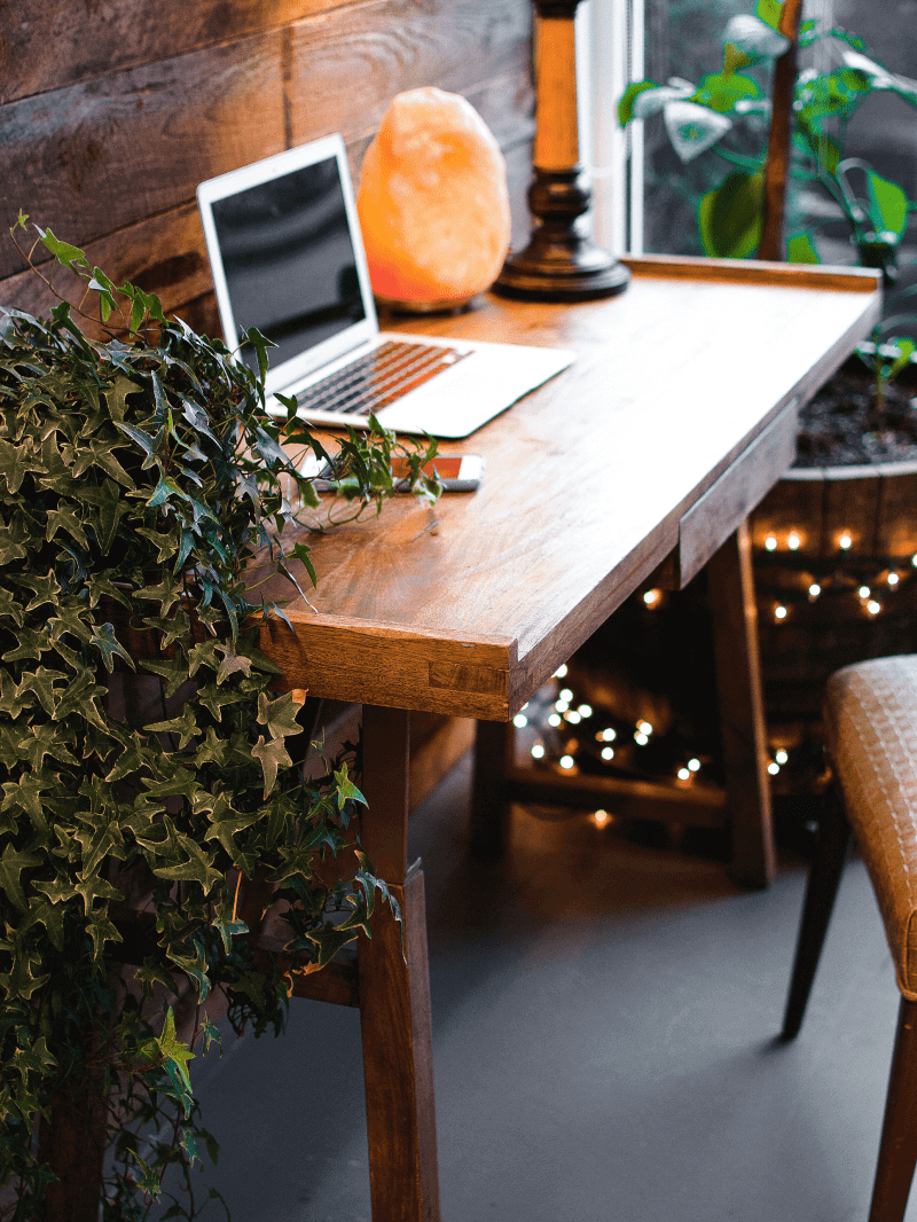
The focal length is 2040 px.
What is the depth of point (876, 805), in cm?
180.7
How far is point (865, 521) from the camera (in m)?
2.328
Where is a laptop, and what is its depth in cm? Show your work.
Position in the image: (332, 308)
Edge pixels: (201, 183), (479, 425)
Apparent size = √((479 − 201)² + (425 − 183)²) = 369 px
Physical size ≈ 36.4 cm
Distance = focal length × physical size ÷ apparent size = 2040 × 36.4 ÷ 369 = 201.2 cm
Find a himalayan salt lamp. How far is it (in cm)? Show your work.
Position in the image: (433, 203)
Edge pixels: (433, 88), (433, 308)
Apparent size = 308 − 88 = 220 px
Physical size ≈ 23.5 cm
Distance = focal length × physical size ÷ apparent size = 2040 × 23.5 ÷ 220 = 217.9 cm
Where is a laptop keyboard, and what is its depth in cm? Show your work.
Position in the image: (378, 377)
Edge pixels: (299, 406), (469, 352)
Apparent size = √((469 − 299)² + (406 − 352)²) = 178 px
Physical size ≈ 17.6 cm
Distance = focal length × physical size ÷ apparent size = 2040 × 17.6 ÷ 178 = 201.7 cm
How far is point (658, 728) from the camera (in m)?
2.439
